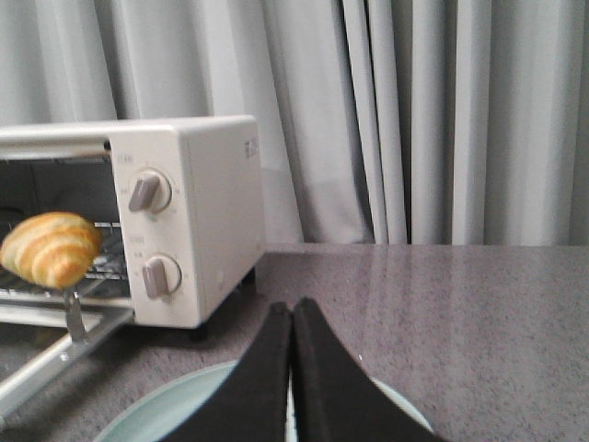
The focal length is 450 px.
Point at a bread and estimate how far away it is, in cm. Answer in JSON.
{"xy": [53, 246], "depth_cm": 38.2}
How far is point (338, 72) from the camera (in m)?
0.684
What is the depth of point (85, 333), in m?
0.369
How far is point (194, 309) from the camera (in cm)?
39.3
